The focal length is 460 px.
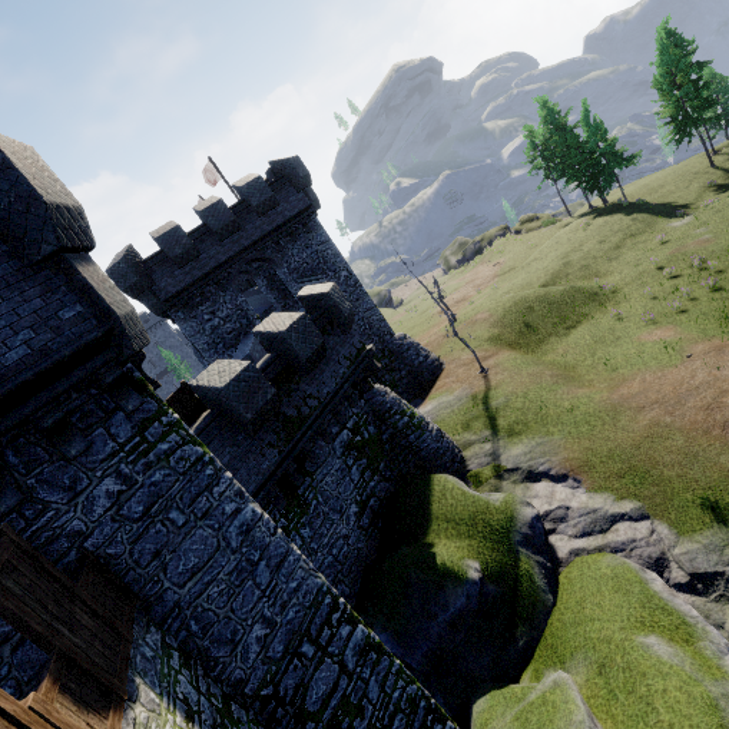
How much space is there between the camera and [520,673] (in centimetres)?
1353

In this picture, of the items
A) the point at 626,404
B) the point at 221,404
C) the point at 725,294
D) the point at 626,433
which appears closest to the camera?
the point at 221,404

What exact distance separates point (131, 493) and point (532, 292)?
29208 mm

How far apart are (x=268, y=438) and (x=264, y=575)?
651 centimetres

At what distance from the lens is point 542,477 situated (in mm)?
17558

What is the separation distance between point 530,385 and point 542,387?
65 centimetres

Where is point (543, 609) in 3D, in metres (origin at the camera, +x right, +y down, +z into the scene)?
(5.32, 7.20, 13.77)

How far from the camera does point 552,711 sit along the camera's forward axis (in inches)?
419

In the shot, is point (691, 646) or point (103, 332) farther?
point (691, 646)

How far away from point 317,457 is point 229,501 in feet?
26.2

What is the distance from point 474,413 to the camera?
2273cm

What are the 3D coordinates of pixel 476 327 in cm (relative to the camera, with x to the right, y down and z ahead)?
(784, -266, 3149)

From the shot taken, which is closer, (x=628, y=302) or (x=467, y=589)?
(x=467, y=589)

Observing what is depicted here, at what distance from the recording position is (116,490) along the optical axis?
7.51m

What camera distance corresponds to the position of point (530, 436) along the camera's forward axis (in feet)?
64.1

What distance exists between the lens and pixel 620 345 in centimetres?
2245

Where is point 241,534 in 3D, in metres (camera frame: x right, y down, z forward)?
(-2.22, 3.08, 8.75)

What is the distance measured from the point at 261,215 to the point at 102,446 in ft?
65.6

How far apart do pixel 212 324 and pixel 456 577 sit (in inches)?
702

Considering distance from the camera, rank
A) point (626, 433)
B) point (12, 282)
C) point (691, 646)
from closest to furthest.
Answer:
1. point (12, 282)
2. point (691, 646)
3. point (626, 433)

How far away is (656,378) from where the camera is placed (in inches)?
724

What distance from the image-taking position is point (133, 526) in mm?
7569

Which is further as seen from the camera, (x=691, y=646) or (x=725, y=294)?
(x=725, y=294)
